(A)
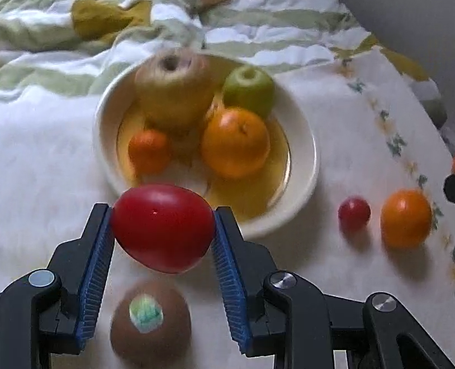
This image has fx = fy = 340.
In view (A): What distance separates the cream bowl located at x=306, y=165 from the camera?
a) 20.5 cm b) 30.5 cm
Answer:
b
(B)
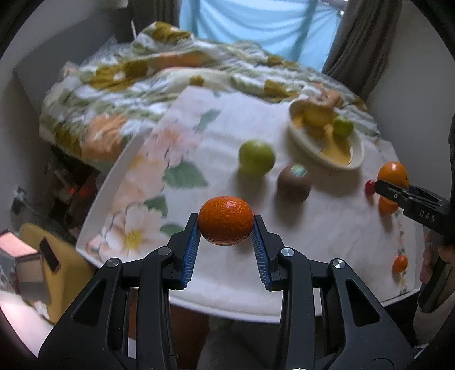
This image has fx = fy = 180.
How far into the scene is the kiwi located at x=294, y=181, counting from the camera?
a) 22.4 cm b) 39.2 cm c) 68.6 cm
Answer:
a
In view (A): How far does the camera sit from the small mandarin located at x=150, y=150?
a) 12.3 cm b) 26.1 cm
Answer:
b
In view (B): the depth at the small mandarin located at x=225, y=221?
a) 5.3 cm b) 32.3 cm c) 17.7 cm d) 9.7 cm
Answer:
d
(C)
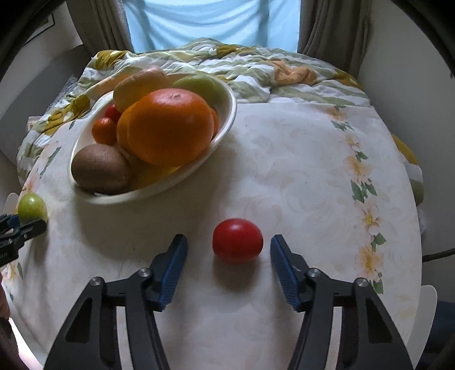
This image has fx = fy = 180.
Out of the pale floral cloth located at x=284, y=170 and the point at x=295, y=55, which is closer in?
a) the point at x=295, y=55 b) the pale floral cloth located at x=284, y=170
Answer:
b
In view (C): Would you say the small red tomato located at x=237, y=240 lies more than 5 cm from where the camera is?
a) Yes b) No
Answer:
a
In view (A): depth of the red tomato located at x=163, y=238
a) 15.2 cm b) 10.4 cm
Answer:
b
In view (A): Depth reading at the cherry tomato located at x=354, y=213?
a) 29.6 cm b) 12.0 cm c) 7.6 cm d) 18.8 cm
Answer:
a
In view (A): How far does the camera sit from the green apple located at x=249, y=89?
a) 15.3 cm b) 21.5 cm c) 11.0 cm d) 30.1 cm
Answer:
d
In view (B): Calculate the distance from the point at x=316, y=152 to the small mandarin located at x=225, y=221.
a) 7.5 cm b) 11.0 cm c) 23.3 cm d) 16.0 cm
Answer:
c
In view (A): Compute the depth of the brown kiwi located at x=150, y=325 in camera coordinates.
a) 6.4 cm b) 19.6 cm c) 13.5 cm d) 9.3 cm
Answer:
b
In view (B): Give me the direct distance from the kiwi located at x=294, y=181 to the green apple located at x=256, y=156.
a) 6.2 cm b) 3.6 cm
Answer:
a
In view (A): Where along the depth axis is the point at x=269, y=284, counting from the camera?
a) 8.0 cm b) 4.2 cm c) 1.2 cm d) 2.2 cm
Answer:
a
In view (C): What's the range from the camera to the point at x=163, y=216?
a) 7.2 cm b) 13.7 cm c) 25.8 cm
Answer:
b
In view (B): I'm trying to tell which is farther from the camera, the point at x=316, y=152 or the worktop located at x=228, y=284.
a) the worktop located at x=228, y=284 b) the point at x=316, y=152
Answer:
b
